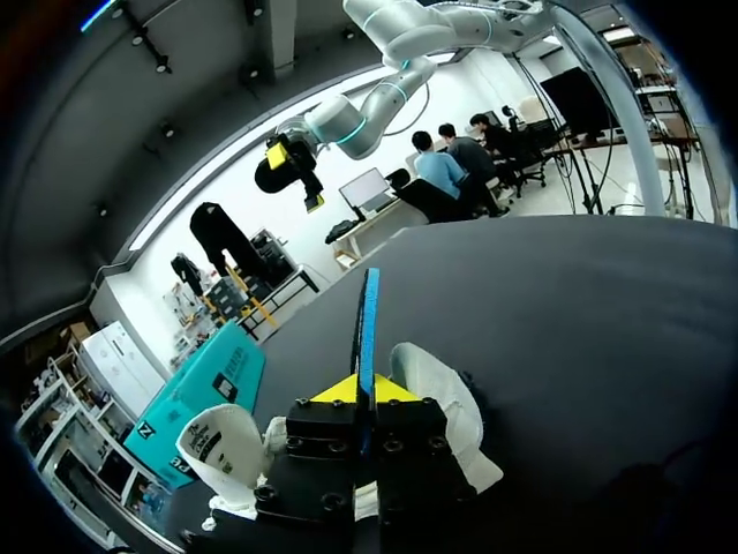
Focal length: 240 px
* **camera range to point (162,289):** 2.64 m
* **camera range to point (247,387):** 0.47 m
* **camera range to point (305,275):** 2.78 m
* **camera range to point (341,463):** 0.06 m
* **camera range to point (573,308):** 0.18 m
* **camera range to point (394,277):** 0.59 m
